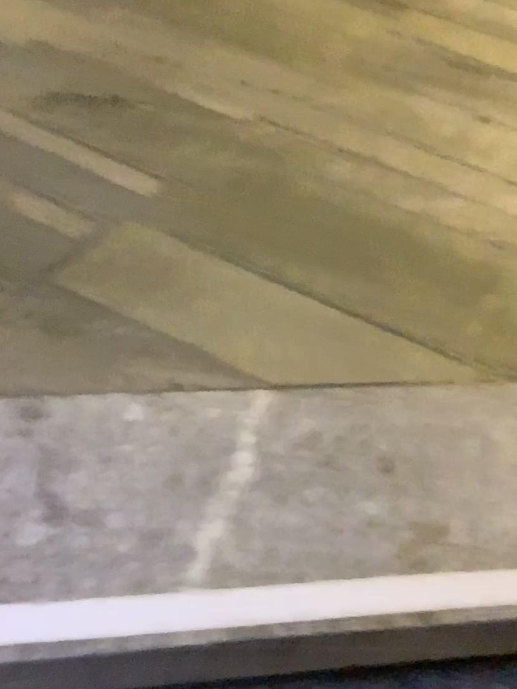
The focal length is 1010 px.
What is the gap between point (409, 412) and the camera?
1.28m

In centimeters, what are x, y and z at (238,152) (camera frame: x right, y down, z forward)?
(-3, -32, 173)

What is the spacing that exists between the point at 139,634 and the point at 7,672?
0.13m

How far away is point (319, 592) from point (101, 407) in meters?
0.35

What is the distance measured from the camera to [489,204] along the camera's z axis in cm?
172

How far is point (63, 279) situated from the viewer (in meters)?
1.38

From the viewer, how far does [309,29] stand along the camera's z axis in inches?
86.2

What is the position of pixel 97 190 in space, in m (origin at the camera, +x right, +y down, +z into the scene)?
(-0.25, -0.24, 1.57)

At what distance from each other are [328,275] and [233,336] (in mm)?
216

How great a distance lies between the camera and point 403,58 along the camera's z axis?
2153mm

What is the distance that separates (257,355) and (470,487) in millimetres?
320

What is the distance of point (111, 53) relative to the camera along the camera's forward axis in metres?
1.95

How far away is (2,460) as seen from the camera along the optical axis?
1109 mm

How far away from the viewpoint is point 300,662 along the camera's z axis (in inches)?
41.6

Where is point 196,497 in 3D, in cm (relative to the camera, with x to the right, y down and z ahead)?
(-7, 17, 111)

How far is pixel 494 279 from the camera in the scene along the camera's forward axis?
5.04 feet
